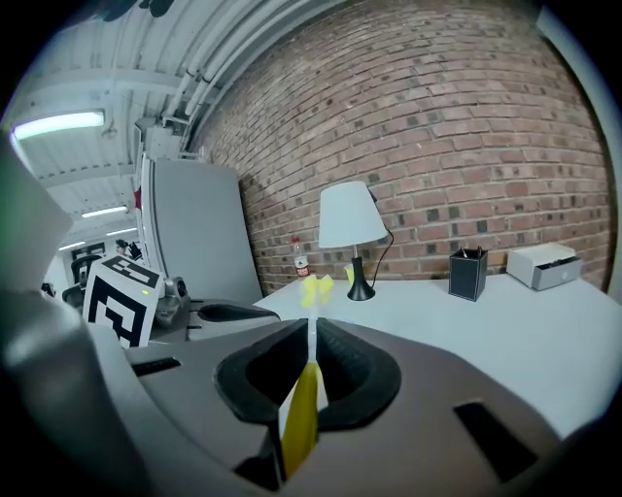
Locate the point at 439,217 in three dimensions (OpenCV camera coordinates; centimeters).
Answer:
(43.4, -9.8, 41.0)

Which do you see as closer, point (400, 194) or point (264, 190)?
point (400, 194)

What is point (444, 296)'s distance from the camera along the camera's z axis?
33.1 cm

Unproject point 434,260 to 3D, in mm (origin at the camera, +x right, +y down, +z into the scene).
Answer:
(439, 52, 443)

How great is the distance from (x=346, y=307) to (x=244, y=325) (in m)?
0.360

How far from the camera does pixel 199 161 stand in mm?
1085

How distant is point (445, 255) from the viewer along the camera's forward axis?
16.52 inches

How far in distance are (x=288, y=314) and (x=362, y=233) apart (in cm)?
33.8

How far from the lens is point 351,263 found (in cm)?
62.4

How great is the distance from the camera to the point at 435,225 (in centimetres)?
42.3

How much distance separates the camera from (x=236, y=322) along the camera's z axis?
132mm

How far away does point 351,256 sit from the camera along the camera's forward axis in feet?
2.027

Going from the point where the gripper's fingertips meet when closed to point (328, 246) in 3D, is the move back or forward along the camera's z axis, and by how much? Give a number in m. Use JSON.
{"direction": "forward", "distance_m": 0.295}

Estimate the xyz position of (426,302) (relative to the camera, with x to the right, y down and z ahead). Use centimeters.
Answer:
(31.6, 15.8, 33.9)

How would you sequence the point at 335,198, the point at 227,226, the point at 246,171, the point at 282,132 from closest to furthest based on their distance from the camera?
the point at 335,198, the point at 282,132, the point at 227,226, the point at 246,171

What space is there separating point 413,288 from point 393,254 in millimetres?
149

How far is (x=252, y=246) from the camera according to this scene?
0.987 meters

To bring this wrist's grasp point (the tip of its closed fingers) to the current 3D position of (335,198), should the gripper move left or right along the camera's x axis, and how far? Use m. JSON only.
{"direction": "right", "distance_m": 0.067}

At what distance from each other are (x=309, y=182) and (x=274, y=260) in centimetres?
50.1

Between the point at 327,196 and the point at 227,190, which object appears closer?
the point at 327,196

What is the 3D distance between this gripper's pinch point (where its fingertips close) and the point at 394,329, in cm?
29.6

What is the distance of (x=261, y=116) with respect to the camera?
0.720 metres

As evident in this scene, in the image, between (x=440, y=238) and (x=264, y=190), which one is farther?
(x=264, y=190)

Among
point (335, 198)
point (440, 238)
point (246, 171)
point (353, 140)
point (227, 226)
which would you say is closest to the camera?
point (335, 198)

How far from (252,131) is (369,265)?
1.074 metres

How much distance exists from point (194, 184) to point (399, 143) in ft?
3.145

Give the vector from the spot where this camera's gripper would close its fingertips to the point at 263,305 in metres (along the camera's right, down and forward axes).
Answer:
(-0.189, 0.180, 0.434)
